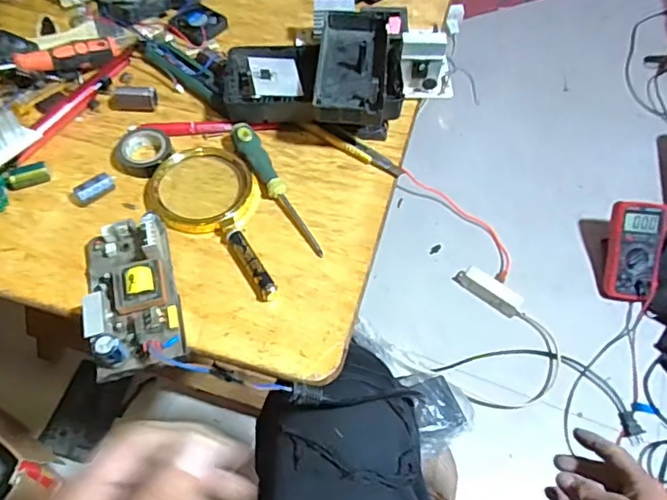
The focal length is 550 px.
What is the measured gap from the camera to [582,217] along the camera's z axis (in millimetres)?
1149

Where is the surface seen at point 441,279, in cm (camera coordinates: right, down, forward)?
(21.1, 5.8, 107.2)

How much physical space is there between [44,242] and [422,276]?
744 mm

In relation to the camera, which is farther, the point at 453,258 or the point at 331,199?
the point at 453,258

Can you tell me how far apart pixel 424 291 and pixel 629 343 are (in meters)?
0.381

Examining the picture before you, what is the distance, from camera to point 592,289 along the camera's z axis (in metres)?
1.067

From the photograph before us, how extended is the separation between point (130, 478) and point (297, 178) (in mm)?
308

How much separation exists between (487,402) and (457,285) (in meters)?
0.224

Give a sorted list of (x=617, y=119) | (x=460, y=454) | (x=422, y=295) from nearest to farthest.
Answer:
(x=460, y=454) → (x=422, y=295) → (x=617, y=119)

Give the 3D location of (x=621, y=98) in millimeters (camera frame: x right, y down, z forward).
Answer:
(691, -364, 1320)

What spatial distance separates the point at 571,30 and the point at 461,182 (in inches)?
21.23

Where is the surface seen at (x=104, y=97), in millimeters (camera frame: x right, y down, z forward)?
(-233, -155, 558)

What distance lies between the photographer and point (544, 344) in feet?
3.283

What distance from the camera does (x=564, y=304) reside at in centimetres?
103.0

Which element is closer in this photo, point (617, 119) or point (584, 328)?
point (584, 328)

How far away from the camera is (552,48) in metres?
1.392

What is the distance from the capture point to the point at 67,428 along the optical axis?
0.905m

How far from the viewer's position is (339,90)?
1.680ft

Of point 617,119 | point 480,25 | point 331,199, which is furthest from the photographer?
point 480,25

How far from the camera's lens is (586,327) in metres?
1.021

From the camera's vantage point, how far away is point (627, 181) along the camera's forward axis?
4.004 ft

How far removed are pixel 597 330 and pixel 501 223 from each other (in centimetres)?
27.5

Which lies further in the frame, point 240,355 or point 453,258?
point 453,258
